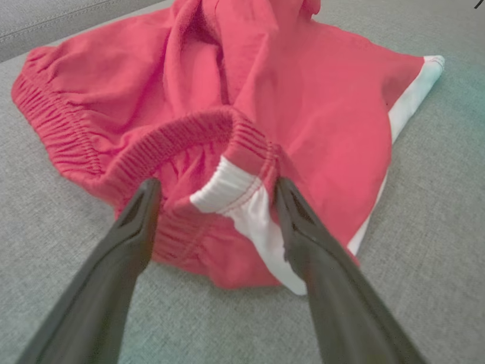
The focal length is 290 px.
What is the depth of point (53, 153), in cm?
13.8
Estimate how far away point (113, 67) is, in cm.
16.7
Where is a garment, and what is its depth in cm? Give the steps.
Location: (146, 98)
Edges: (62, 43), (379, 193)
Apparent size = √((379 - 62)² + (193 - 43)²) = 351 px
Actual size ≈ 19.1 cm
Depth = focal length · actual size / apparent size = 290 · 19.1 / 351 = 15.8 cm
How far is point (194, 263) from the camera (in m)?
0.121
